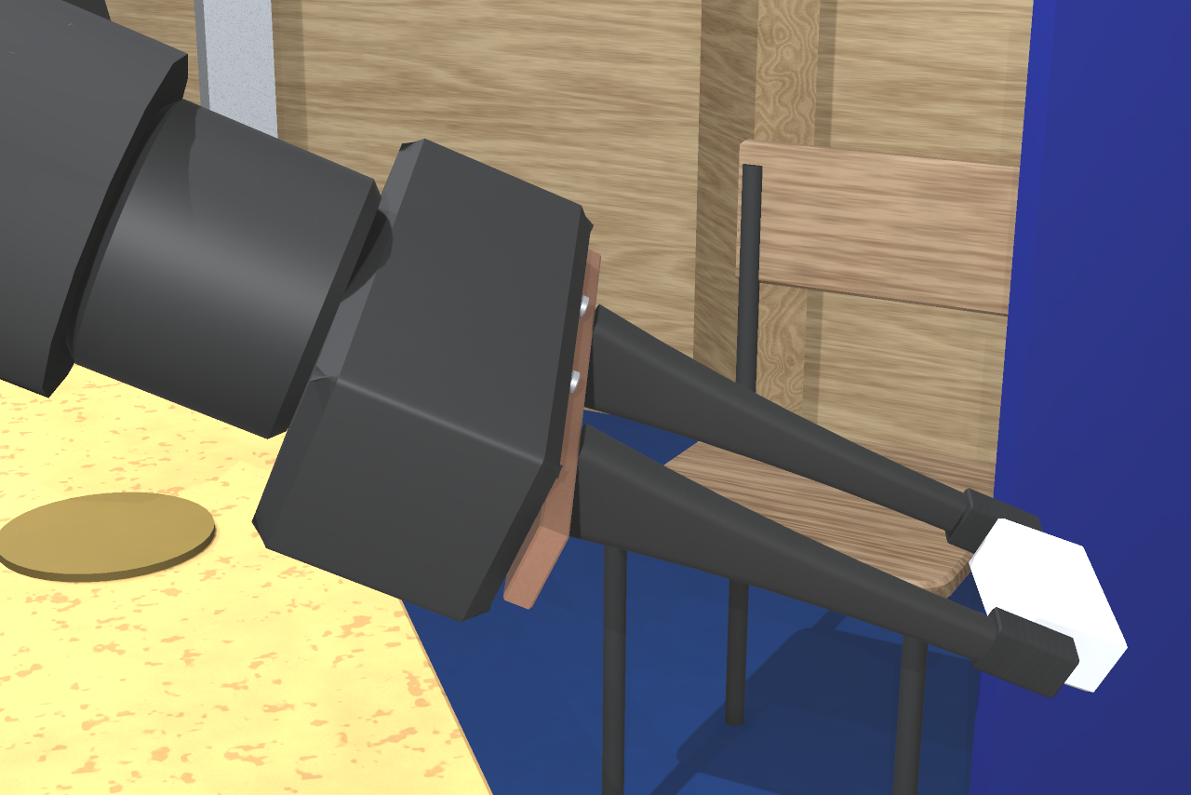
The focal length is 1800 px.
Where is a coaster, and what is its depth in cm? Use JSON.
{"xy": [105, 536], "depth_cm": 83.6}
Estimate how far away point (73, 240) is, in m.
0.337
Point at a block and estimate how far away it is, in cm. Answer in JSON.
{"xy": [1050, 594], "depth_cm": 39.7}
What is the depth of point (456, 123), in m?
3.914
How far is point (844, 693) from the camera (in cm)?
270.6
